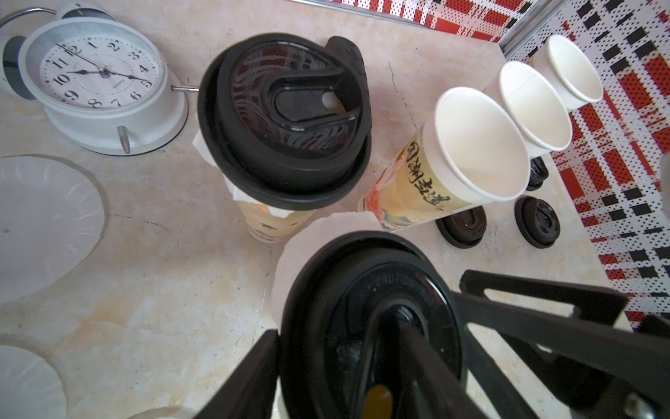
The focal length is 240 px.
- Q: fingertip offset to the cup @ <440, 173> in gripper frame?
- Right: 2.8 inches, up: 1.3 inches, forward: 3.7 inches
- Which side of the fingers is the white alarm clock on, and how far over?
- Left: 8.7 inches
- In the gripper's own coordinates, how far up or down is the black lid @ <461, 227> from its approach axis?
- Down: 3.6 inches
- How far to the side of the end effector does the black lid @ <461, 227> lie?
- Right: 7.0 inches
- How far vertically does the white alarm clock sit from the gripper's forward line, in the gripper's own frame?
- Up: 3.6 inches
